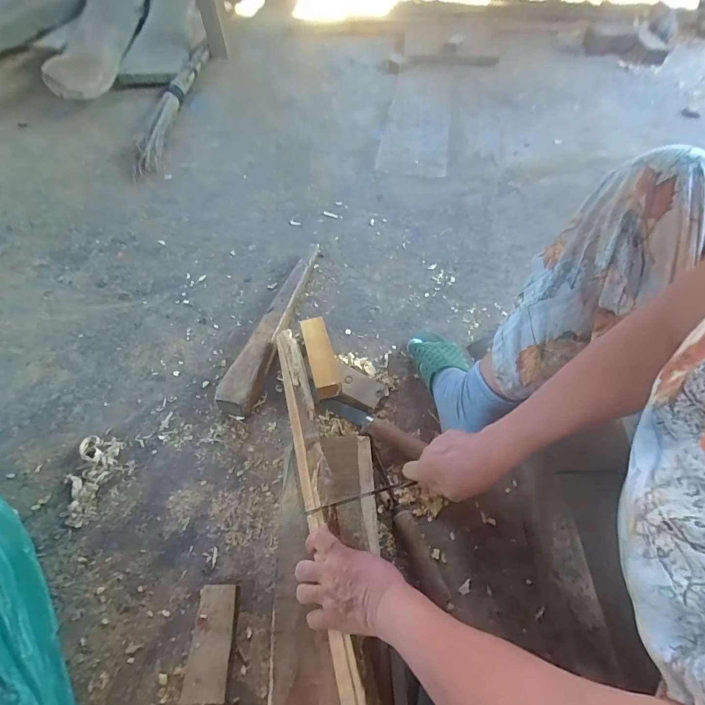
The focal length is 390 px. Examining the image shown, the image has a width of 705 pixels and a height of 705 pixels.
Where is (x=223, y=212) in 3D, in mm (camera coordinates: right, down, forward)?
(-330, -357, 996)

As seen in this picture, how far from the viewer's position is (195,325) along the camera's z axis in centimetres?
78.1

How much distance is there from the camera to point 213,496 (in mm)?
582

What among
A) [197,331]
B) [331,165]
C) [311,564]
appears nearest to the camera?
[311,564]

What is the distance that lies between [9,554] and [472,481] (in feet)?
1.892

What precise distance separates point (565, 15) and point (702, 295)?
2.397 m

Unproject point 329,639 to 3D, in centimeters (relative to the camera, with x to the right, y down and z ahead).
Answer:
(-2.6, 32.5, 44.3)

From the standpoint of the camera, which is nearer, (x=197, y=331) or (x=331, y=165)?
(x=197, y=331)

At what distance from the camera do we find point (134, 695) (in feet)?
1.487

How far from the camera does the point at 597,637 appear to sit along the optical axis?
0.392 meters

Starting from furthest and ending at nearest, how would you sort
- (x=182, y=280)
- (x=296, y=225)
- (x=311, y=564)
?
(x=296, y=225), (x=182, y=280), (x=311, y=564)

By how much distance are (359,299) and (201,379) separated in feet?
1.140

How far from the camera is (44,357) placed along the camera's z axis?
0.748 metres

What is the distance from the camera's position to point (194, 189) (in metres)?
1.104

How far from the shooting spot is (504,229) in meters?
0.962

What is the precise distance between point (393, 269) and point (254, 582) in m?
0.646

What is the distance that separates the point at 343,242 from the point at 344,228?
6.1 cm

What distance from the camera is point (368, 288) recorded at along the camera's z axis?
0.840 m

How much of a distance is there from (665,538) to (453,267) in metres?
0.747

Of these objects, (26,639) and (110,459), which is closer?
(26,639)

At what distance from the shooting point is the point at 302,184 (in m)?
1.118

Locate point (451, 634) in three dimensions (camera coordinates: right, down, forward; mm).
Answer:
(77, 218, 302)
